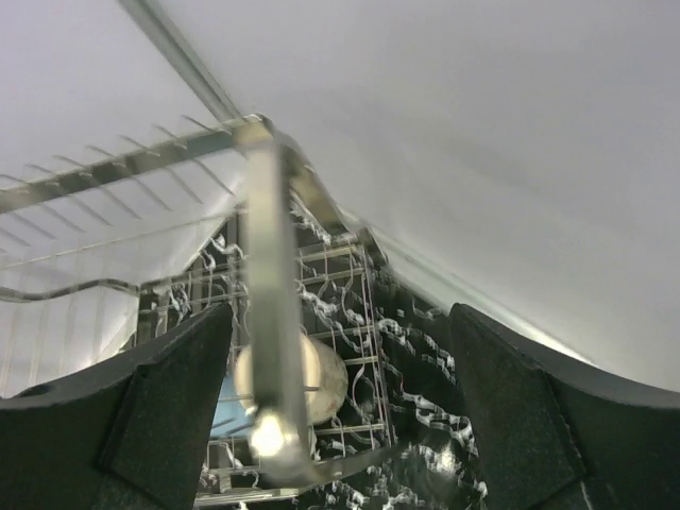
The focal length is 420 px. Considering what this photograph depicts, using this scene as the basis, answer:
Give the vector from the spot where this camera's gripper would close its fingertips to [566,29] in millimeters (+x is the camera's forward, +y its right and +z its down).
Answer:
(30, 99, -120)

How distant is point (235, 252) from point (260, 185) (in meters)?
0.518

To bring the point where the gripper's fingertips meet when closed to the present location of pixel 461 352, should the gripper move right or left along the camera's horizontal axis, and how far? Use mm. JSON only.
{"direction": "right", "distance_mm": 40}

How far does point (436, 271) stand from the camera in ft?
2.000

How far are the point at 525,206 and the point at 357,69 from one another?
17.0cm

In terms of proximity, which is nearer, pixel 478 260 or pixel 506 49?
pixel 506 49

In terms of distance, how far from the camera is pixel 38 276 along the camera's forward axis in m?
0.571

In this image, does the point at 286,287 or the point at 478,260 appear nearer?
the point at 286,287

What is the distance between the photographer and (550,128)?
237 millimetres

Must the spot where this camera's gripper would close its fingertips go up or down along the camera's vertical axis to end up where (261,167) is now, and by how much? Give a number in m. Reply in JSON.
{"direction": "up", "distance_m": 0.068}

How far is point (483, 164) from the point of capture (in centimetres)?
31.6

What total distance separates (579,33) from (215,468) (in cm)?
64.4

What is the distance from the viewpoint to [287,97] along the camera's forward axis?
1.503ft

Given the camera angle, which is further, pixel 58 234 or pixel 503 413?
pixel 58 234

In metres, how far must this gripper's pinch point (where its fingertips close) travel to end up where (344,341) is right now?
0.469

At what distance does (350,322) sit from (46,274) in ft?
1.429

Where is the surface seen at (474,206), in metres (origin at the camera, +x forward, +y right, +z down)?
(0.390, 0.122, -0.050)

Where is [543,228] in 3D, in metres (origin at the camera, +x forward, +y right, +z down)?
(0.340, 0.164, -0.025)

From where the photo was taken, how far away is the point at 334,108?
0.408 metres

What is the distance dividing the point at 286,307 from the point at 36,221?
1.681 ft

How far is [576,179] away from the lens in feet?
0.848

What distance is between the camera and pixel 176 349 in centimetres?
10.1

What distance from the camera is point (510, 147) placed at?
0.277 meters

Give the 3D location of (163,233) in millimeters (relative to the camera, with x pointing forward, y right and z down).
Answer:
(701, -306, -45)

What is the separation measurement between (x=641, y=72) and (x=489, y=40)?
7.3cm

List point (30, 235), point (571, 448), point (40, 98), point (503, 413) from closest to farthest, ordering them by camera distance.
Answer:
point (571, 448), point (503, 413), point (40, 98), point (30, 235)

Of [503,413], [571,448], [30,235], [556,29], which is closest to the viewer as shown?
[571,448]
